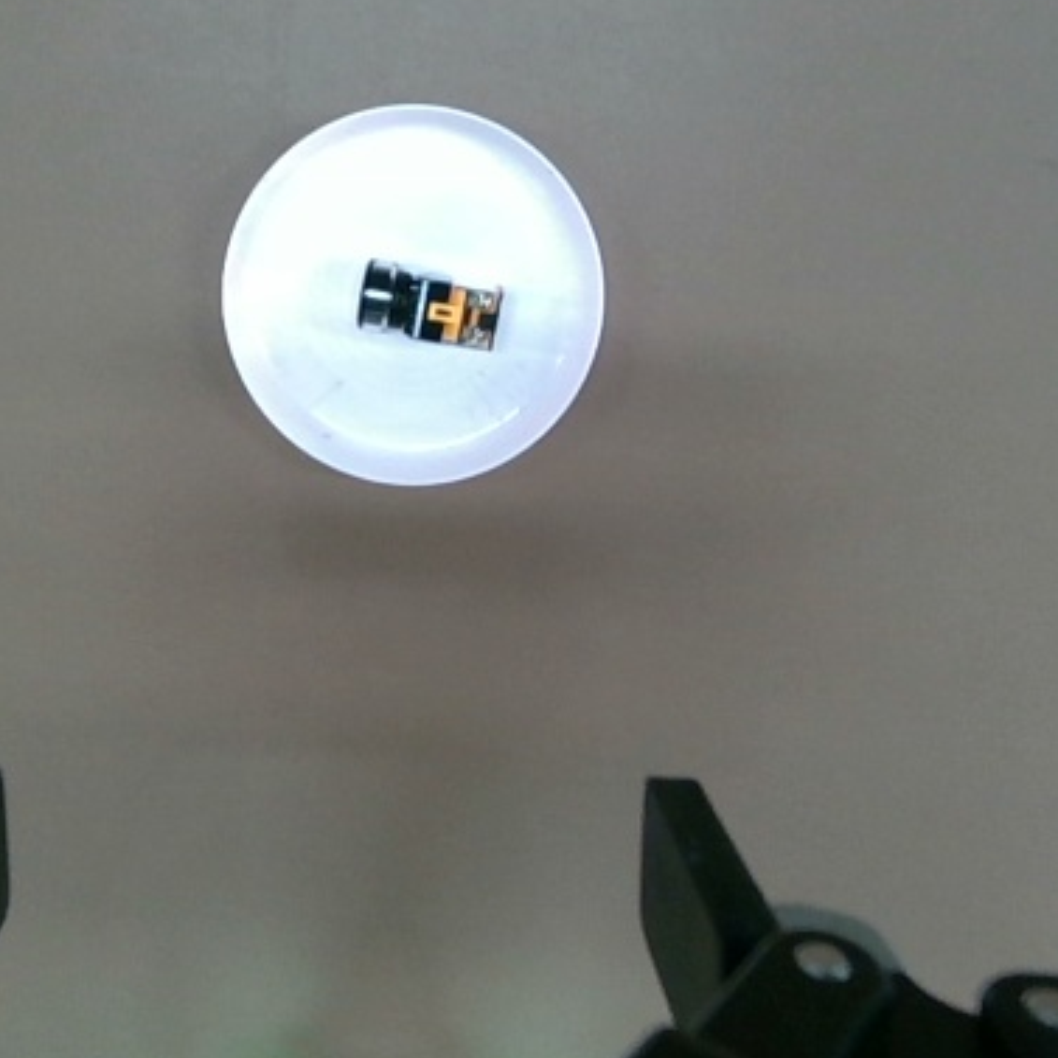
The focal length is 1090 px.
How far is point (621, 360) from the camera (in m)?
0.541
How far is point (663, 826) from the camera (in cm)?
13.5
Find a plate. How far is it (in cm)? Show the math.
Position in the image: (416, 419)
Edge pixels: (223, 296), (604, 296)
Span in the image = 604 - 223 = 381 px
Real span ≈ 18.3 cm
Depth = focal length · real span / span in the image = 1090 · 18.3 / 381 = 52.4 cm
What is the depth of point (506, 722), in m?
0.587
